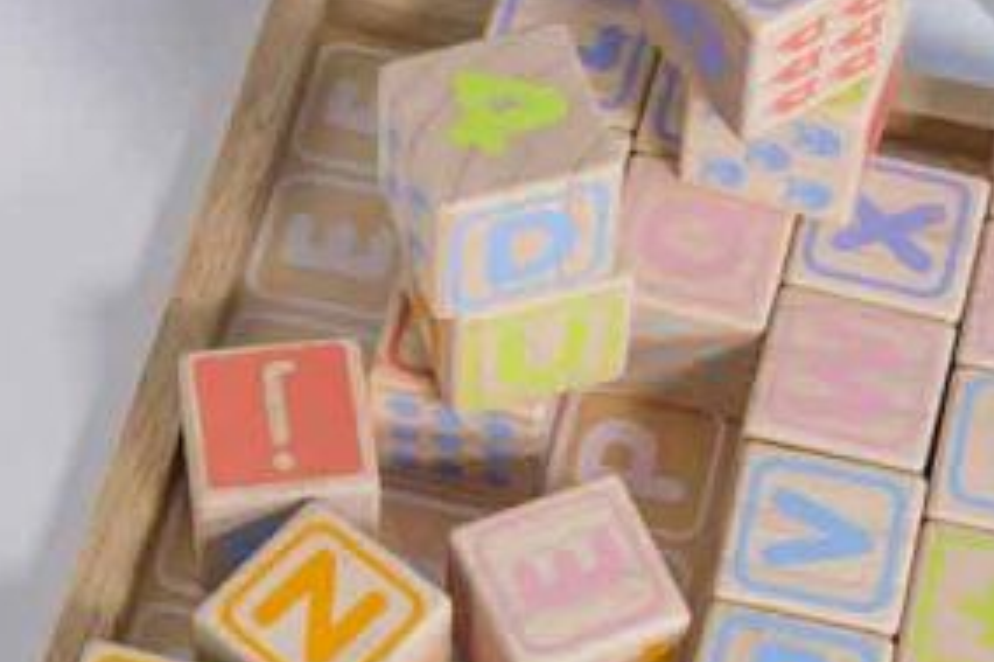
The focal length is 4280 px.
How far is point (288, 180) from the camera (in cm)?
102.4
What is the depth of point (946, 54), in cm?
105.8
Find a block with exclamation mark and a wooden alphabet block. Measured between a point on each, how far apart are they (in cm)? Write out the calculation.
Block with exclamation mark: at (274, 439), depth ≈ 94.2 cm
Wooden alphabet block: at (568, 618), depth ≈ 91.0 cm
Offset in the image plane ≈ 7.4 cm
Depth offset = 94.2 - 91.0 = 3.2 cm
Straight-line distance = √(offset in the image plane² + depth offset²) = √(7.4² + 3.2²) = 8.1 cm
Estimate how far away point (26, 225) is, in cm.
102.1
